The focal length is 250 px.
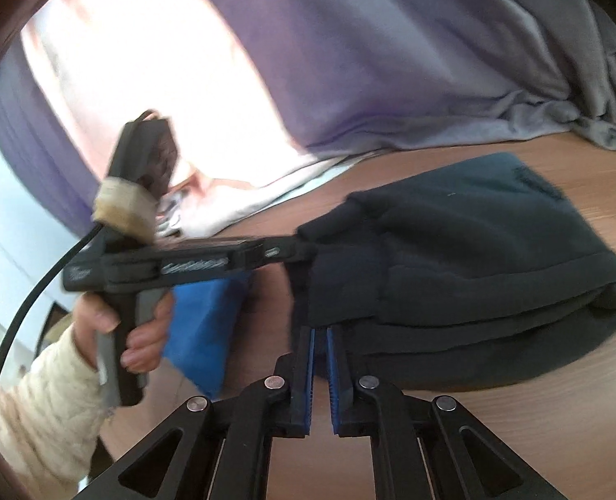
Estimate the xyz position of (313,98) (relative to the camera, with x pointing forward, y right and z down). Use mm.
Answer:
(327, 5, -225)

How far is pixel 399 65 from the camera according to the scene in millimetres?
244

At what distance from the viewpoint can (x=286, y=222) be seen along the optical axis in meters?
0.401

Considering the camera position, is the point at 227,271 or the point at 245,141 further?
the point at 245,141

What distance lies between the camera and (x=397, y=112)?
0.336 meters

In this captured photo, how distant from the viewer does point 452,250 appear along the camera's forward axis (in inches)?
5.21

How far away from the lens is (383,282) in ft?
0.459

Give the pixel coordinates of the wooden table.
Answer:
(541, 433)

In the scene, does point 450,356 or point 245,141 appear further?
point 245,141

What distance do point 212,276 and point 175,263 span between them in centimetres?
2.0

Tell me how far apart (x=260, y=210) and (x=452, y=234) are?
38.3 cm

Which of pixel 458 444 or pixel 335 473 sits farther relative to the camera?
pixel 335 473

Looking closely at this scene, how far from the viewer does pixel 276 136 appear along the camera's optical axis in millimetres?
420

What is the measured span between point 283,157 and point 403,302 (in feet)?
1.264

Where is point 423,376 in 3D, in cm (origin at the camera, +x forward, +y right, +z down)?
(12.5, 6.8, 7.4)

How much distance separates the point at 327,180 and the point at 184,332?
32.2 cm

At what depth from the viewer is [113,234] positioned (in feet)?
0.327

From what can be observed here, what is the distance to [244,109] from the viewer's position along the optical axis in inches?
14.64

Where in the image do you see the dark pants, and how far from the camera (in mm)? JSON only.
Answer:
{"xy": [472, 268], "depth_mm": 125}
